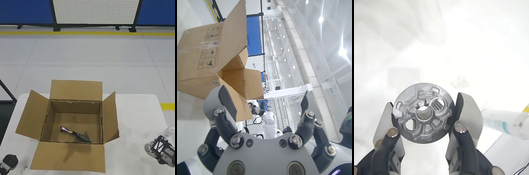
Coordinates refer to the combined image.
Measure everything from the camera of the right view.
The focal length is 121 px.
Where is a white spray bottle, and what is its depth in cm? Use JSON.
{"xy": [513, 124], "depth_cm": 17.6}
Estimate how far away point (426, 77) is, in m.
0.241
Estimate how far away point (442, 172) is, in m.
0.249
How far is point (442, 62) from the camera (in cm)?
24.6
